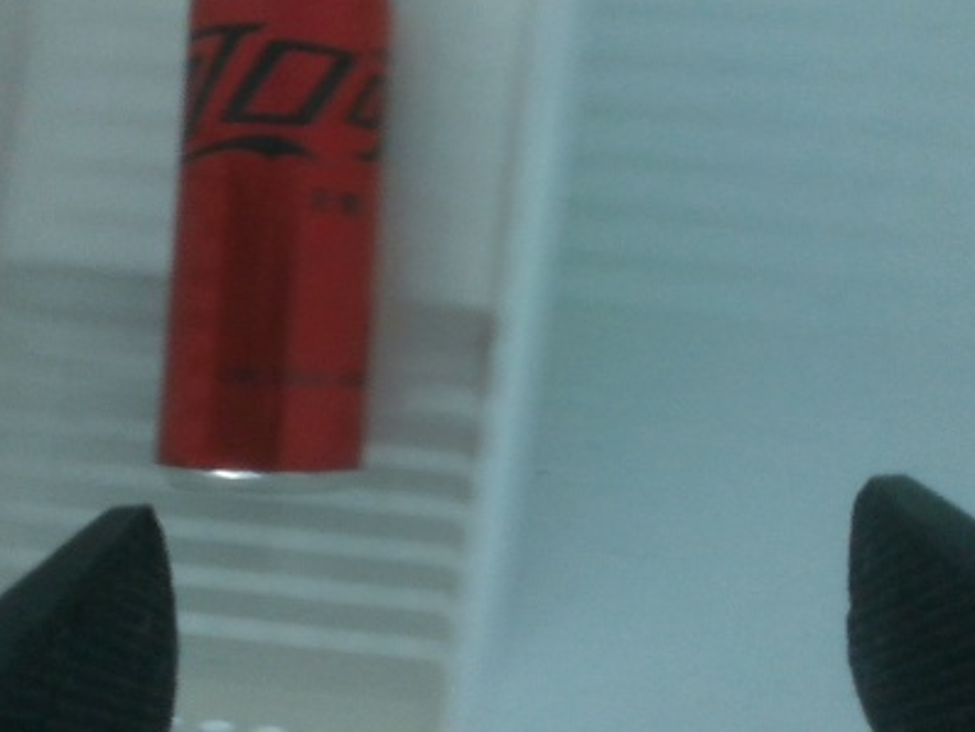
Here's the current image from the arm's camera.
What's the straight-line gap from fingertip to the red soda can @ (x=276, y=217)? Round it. about 18 cm
